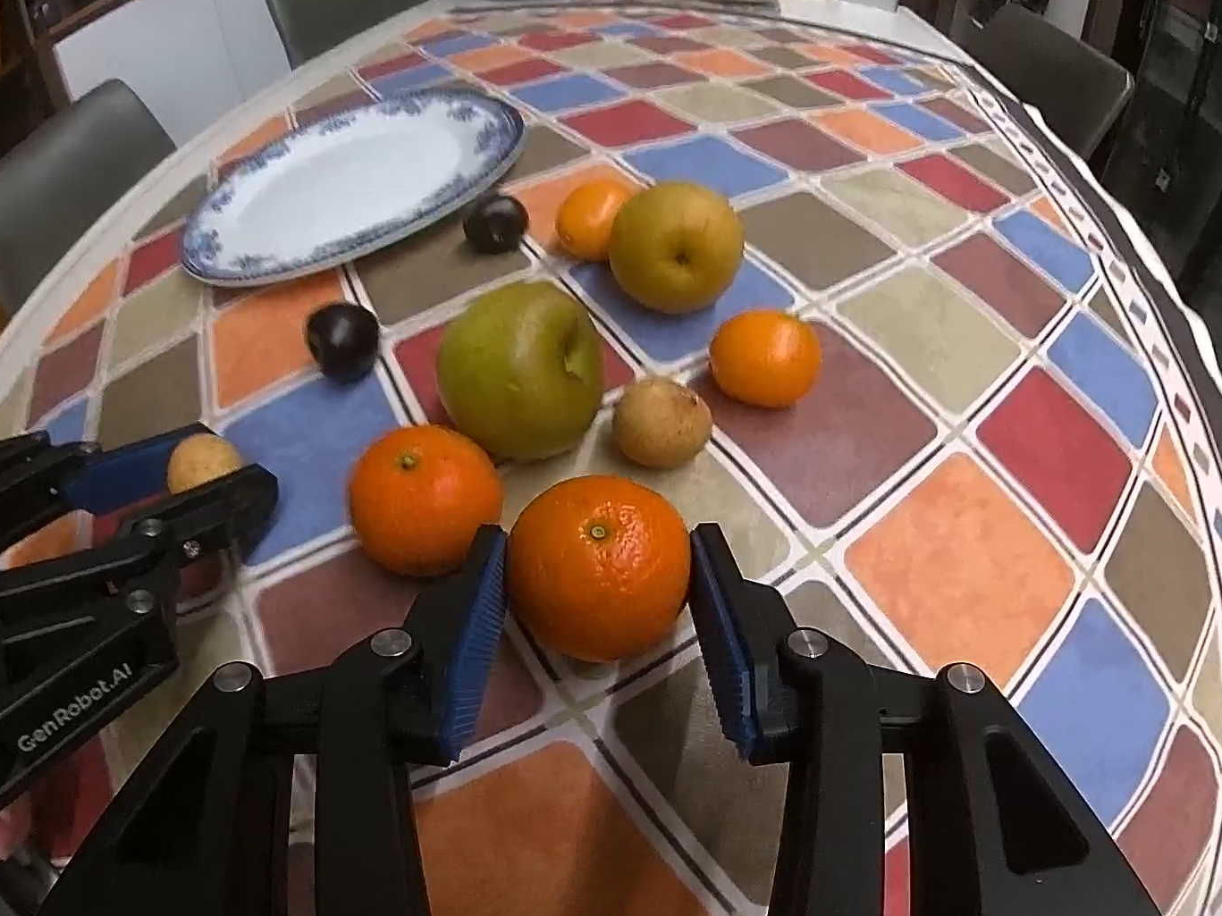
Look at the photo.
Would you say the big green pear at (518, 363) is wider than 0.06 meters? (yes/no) No
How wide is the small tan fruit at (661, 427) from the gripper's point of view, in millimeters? Just about 27 millimeters.
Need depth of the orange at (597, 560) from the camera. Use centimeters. I'd estimate 10.1 centimeters.
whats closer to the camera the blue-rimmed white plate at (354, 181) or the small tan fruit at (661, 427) It looks like the small tan fruit is nearer.
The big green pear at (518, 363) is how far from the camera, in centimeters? Depth: 13.6 centimeters.
